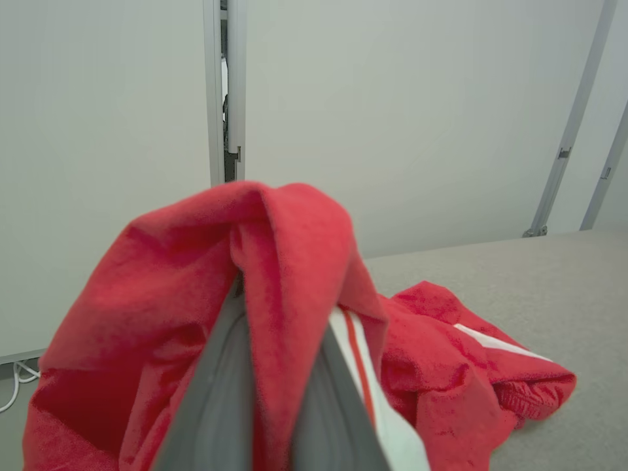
From where the picture was taken, point (171,157) is about 0.611 m away.
From point (456,198) to point (46,115) it is 1.040 m.
Point (171,157) lies at a distance from point (389,218) of about 0.605 m.
Looking through the camera, point (559,88) is about 1.015 m away.
Relative to the camera, point (389,218) sits at a depth of 0.938 m.
The depth of point (456,198) is 1.021 m.
